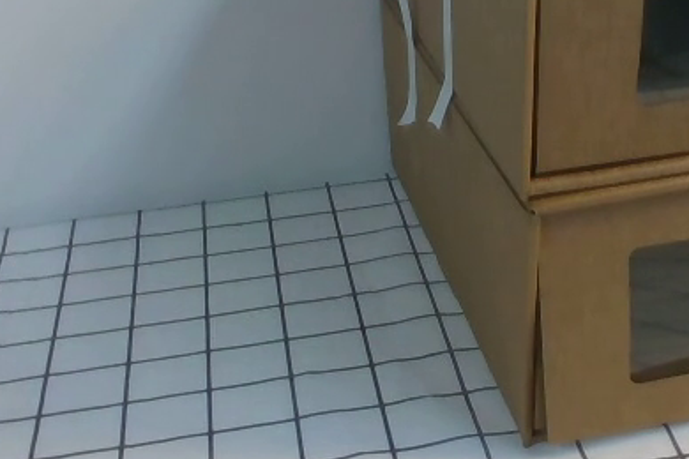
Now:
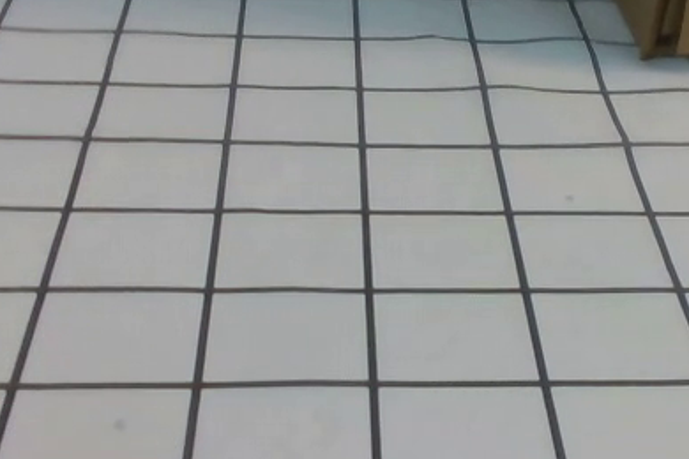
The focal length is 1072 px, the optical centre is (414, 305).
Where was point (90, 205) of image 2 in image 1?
out of view
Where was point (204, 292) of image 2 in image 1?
out of view
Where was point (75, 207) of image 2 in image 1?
out of view
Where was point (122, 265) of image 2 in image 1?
out of view
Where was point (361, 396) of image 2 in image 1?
out of view
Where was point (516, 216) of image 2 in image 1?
out of view
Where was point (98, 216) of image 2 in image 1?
out of view
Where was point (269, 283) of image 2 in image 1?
out of view
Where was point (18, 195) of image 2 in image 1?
out of view
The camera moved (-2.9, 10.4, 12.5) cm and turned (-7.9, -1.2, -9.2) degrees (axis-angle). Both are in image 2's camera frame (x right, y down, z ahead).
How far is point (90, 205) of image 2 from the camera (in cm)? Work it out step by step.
In image 1: out of view, so can't triangulate
Depth ≈ 34.1 cm
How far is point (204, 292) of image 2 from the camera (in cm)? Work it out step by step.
In image 1: out of view, so can't triangulate
Depth ≈ 31.3 cm
